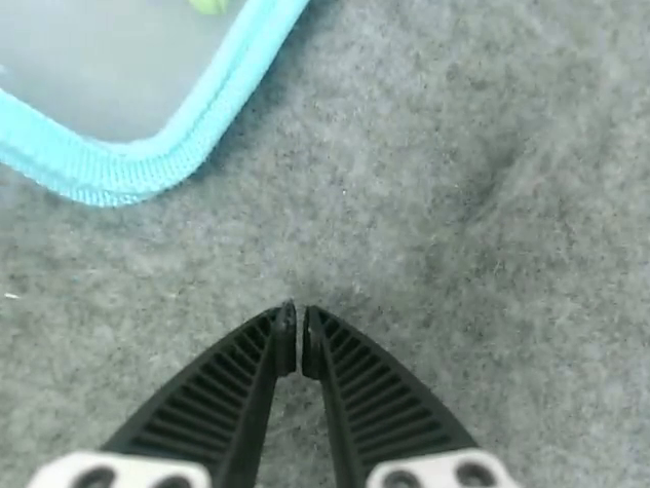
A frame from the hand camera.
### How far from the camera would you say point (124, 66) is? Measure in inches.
5.1 in from the camera.

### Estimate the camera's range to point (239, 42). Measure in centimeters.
I'd say 12.7 cm.

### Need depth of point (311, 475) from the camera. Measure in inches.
Point (311, 475) sits about 5.2 in away.

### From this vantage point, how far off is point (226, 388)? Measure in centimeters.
Approximately 9.5 cm.

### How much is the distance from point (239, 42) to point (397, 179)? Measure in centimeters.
Best guess: 5.9 cm.

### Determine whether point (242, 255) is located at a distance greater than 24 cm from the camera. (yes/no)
no

